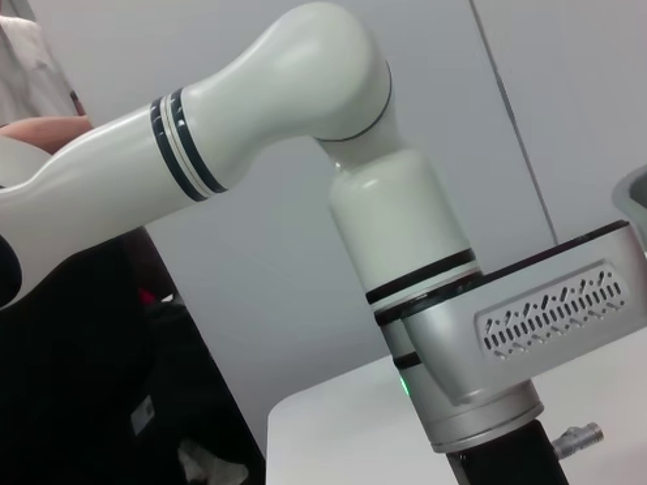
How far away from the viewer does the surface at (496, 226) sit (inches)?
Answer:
~32.9 in
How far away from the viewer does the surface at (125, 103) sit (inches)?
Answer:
~31.5 in
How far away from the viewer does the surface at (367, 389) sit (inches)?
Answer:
~29.9 in
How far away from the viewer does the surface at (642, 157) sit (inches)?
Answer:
~31.7 in
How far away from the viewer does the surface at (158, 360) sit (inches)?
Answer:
~39.9 in
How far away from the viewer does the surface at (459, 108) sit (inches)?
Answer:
~31.2 in
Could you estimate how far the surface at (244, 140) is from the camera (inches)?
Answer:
~15.7 in
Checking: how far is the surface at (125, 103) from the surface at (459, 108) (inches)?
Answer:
~13.3 in
